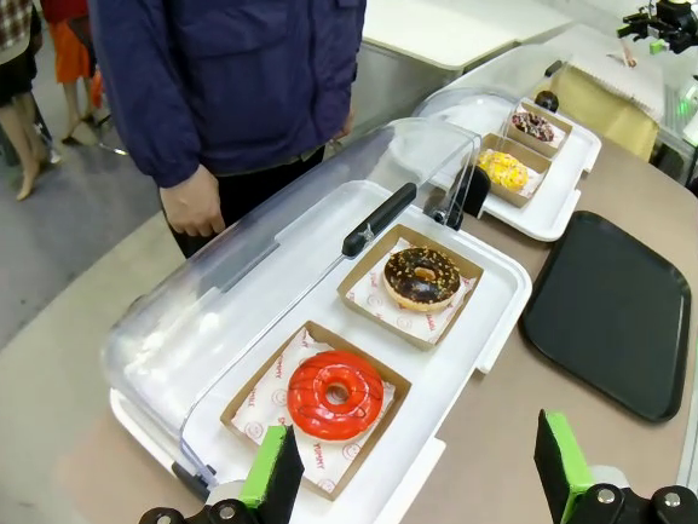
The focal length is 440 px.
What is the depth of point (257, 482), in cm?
10.7
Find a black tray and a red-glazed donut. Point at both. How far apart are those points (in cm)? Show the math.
Black tray: at (607, 311), depth ≈ 58.5 cm
Red-glazed donut: at (333, 418), depth ≈ 39.4 cm
Offset across the image ≈ 38.6 cm
Depth offset = 58.5 - 39.4 = 19.1 cm
Total distance = √(offset across the image² + depth offset²) = √(38.6² + 19.1²) = 43.1 cm
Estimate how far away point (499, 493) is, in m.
0.41
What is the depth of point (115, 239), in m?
1.67
